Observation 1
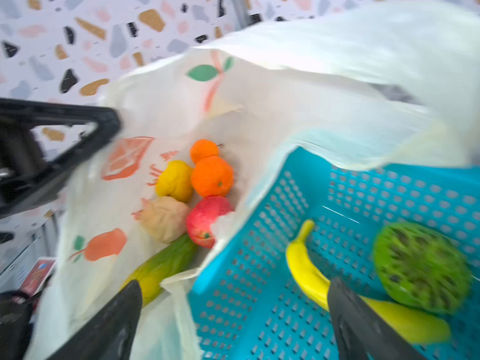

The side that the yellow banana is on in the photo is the right.
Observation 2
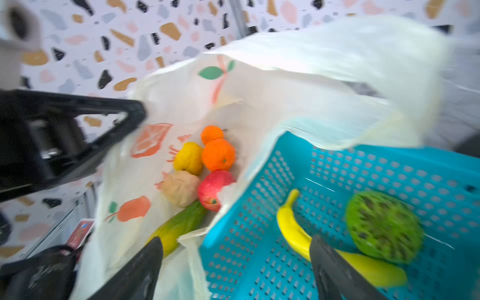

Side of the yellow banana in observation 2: right.
